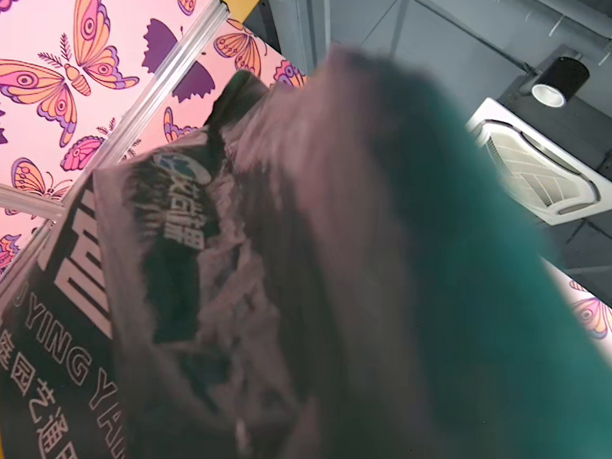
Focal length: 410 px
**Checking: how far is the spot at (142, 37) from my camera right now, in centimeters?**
About 72.9 centimeters.

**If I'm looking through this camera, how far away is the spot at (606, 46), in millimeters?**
About 1984 millimeters.

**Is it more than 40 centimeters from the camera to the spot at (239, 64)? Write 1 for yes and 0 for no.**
1

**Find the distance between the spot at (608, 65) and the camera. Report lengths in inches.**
About 80.0 inches.

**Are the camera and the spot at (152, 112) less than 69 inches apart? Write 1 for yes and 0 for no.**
1

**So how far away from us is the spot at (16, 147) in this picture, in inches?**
About 24.8 inches.

